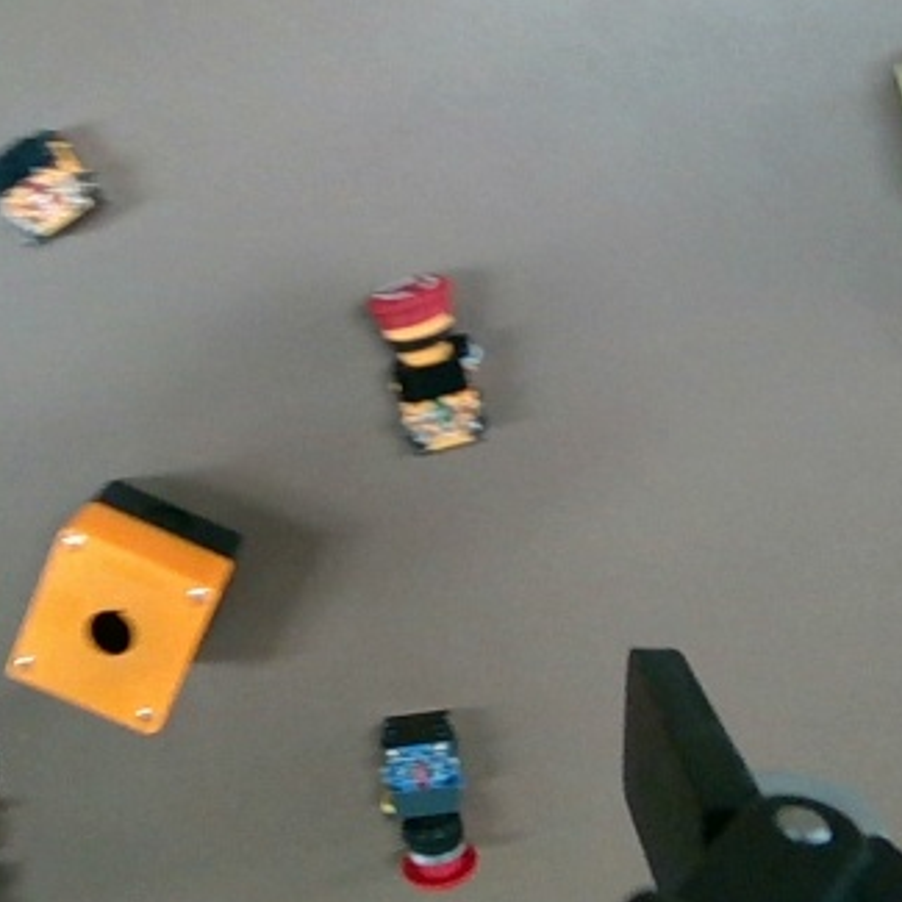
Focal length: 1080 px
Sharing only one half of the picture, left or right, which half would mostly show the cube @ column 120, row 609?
left
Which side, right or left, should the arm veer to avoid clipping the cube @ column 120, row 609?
right
